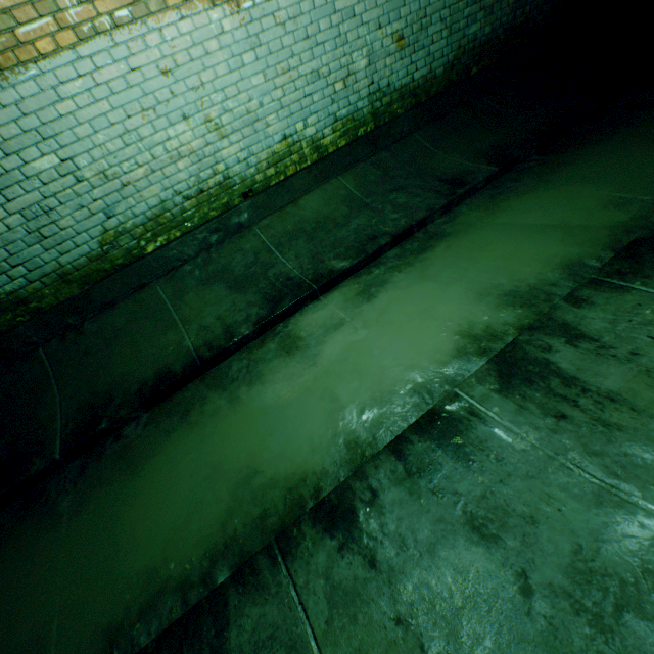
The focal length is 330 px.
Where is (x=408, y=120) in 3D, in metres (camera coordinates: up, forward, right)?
(2.76, 4.36, 1.08)

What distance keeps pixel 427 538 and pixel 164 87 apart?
4015 mm

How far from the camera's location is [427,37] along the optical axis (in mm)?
4094

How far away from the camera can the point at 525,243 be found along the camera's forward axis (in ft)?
9.16

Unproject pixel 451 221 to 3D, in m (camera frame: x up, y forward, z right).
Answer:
(1.11, 3.43, 1.30)

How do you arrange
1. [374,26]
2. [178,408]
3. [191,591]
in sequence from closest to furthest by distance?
[191,591]
[178,408]
[374,26]

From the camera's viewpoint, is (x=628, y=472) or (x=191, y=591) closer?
(x=628, y=472)

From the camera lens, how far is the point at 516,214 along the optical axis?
3.14 meters

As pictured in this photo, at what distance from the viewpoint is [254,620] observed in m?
1.40

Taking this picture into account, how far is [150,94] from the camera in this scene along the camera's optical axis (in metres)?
3.00

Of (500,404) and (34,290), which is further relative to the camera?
(34,290)

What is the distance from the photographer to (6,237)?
9.65 ft

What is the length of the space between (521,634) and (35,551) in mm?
2832

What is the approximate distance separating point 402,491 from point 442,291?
5.46ft

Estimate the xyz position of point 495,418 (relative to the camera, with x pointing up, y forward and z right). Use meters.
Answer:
(-0.47, 1.68, 0.86)

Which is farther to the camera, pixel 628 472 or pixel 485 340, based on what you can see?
pixel 485 340

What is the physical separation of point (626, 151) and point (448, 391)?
3.39m

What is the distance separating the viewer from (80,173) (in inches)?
118

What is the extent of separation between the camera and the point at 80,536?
2131 mm

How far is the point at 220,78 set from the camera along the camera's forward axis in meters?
3.21

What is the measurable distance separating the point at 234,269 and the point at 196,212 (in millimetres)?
782

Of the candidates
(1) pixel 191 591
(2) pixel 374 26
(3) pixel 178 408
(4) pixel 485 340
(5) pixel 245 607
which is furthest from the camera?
(2) pixel 374 26

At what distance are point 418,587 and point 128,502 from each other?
1942mm
